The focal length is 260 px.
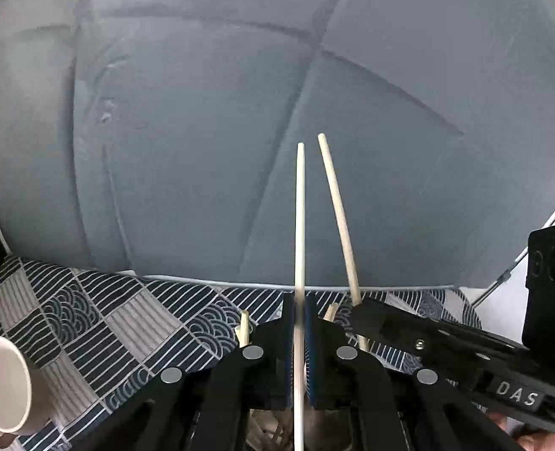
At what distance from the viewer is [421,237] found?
1.172ft

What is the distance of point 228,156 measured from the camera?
0.736 ft

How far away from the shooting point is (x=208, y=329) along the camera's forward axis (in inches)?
11.99

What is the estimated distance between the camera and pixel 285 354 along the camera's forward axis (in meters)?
0.077

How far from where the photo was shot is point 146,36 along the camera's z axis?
13.8 cm

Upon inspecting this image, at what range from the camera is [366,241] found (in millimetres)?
340

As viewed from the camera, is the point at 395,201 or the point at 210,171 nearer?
the point at 210,171

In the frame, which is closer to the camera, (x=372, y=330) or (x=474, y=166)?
(x=372, y=330)

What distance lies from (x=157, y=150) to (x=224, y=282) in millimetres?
216

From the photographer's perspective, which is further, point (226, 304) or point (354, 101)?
point (226, 304)

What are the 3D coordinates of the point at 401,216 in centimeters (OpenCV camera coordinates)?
(16.1, -1.3, 31.5)

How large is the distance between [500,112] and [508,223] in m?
0.307

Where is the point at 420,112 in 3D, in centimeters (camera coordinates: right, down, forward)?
(13.8, -11.3, 21.2)

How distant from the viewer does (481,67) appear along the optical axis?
17.3 centimetres

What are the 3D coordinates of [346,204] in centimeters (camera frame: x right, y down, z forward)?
(7.7, -2.4, 28.5)

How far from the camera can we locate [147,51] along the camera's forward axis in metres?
0.146

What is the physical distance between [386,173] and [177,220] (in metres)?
0.230

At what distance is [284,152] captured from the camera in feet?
0.754

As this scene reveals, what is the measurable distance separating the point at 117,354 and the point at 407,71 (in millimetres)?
419

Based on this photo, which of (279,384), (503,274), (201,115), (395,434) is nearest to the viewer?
(395,434)

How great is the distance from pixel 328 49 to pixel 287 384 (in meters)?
0.212

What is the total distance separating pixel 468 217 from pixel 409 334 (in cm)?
35.1

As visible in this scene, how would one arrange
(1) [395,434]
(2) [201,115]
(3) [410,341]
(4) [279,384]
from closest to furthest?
(1) [395,434], (4) [279,384], (3) [410,341], (2) [201,115]
